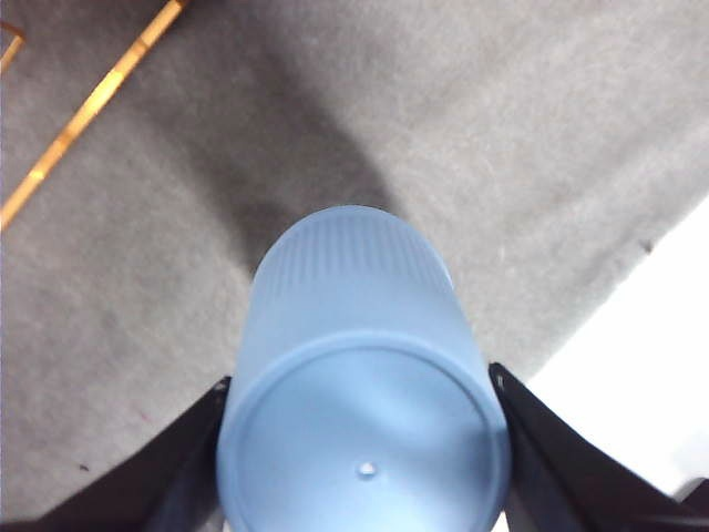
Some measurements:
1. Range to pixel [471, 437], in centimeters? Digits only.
9.1
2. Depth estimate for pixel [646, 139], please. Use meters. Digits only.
0.260
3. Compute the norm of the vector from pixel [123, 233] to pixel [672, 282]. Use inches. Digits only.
11.4
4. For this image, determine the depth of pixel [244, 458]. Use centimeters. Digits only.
8.9
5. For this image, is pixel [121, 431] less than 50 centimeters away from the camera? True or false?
True.
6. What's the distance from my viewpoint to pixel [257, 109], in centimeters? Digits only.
24.0
